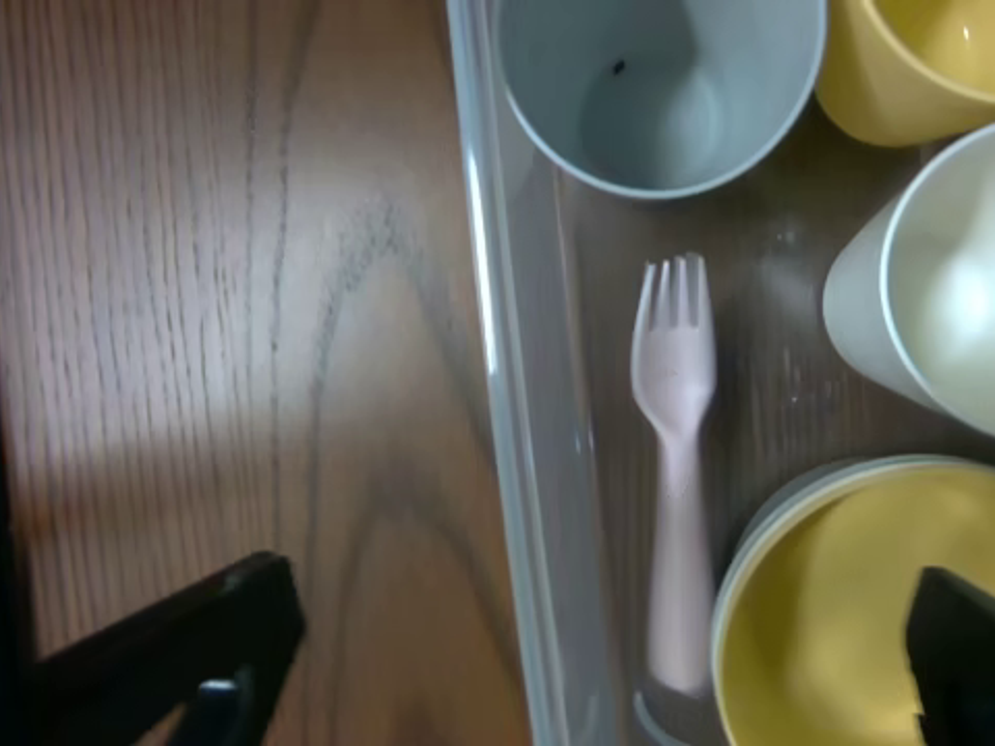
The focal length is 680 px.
**Question:** To find the yellow bowl seen at (877, 519) in a copy of this photo rotated 180 degrees, should you look on the left or right?
**Answer:** left

**Question:** Poking the yellow bowl seen at (877, 519) so it moves toward the image's vertical centre line: left or right side?
**Answer:** right

